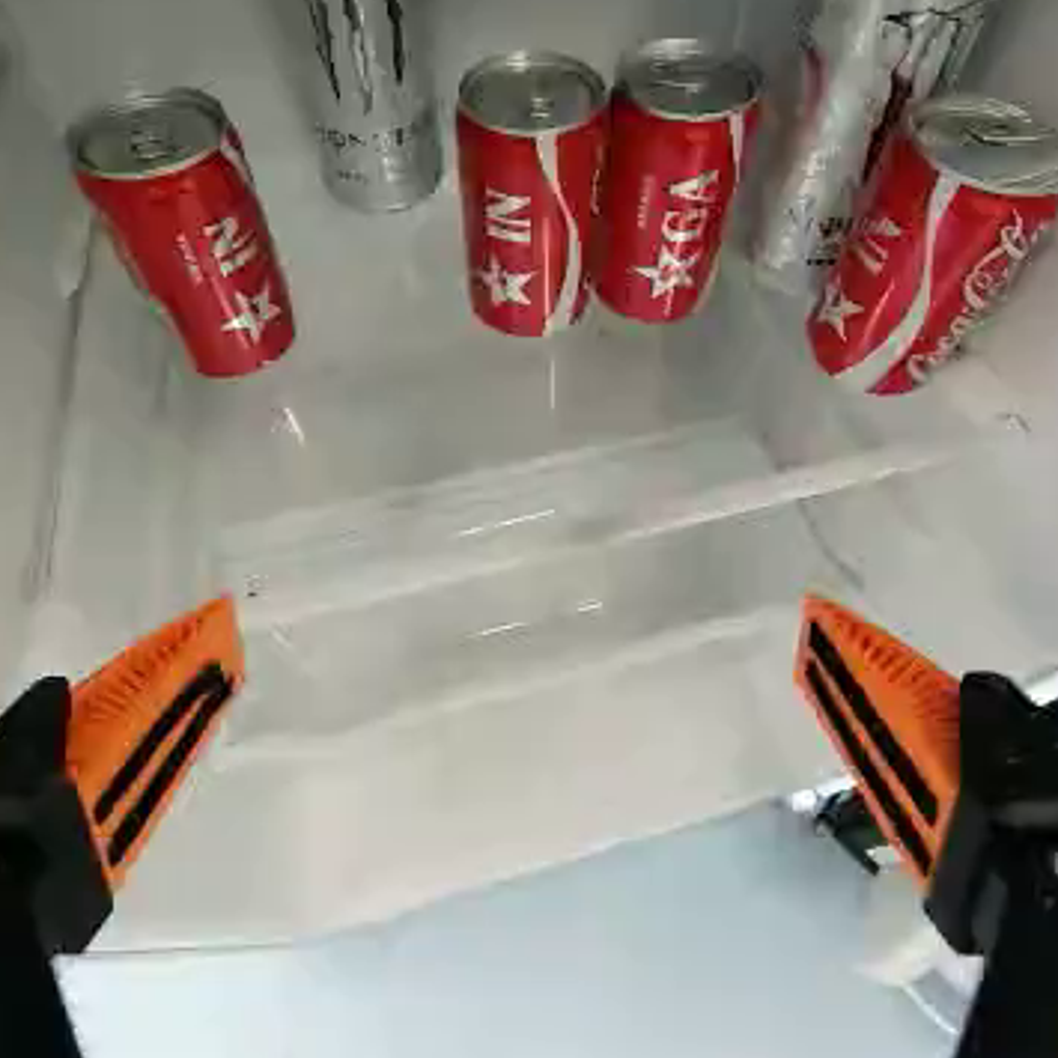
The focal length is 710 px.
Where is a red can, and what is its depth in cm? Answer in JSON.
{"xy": [976, 177], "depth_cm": 22.6}
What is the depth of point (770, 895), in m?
0.52
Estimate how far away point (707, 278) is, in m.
0.32
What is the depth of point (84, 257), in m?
0.35
